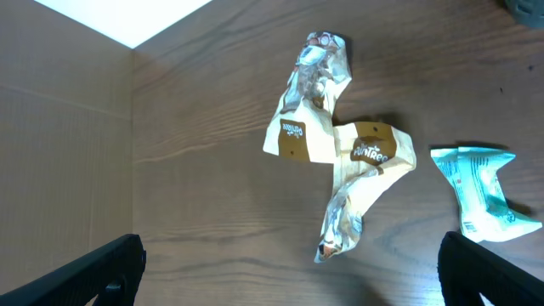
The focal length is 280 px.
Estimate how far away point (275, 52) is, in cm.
53.6
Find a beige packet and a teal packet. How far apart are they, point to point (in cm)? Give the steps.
Beige packet: at (299, 139), depth: about 44.0 cm
Teal packet: at (469, 165), depth: about 32.3 cm
Gap across the image: about 19.4 cm
Depth gap = 44.0 - 32.3 = 11.7 cm
Distance = sqrt(gap across the image^2 + depth gap^2) = sqrt(19.4^2 + 11.7^2) = 22.7 cm
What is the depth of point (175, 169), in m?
0.63
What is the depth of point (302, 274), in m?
0.45
